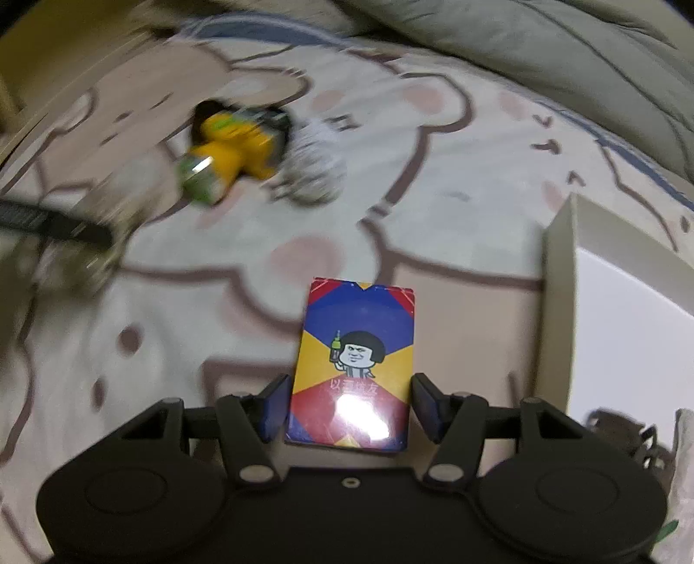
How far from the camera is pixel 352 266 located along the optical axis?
0.681 ft

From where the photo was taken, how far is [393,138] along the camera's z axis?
26.8 cm

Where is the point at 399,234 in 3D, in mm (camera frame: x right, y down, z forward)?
(32, -47, 222)

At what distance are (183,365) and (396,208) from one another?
0.182 m

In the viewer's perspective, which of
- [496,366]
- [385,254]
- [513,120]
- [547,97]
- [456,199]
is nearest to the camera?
[496,366]

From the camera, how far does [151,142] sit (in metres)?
0.263

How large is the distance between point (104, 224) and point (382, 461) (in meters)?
0.216

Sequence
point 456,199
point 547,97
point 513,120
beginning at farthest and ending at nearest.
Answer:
point 547,97
point 513,120
point 456,199

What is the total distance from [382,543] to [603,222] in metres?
0.272

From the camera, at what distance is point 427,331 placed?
0.190m

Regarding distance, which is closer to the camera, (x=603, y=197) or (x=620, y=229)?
(x=620, y=229)

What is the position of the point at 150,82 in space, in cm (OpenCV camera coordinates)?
(-28.8, -31.0, 30.9)

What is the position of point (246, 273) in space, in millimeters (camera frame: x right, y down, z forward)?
(-69, -18, 199)

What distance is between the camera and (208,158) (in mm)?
210

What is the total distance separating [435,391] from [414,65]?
0.370 meters

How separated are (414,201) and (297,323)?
0.426 ft

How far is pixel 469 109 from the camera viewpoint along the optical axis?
0.281 m

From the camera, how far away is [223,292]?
19.1 centimetres

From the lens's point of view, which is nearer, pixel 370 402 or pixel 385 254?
pixel 370 402

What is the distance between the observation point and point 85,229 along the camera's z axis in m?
0.146

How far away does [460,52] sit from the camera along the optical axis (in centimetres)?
40.2

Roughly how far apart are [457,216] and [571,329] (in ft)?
0.407
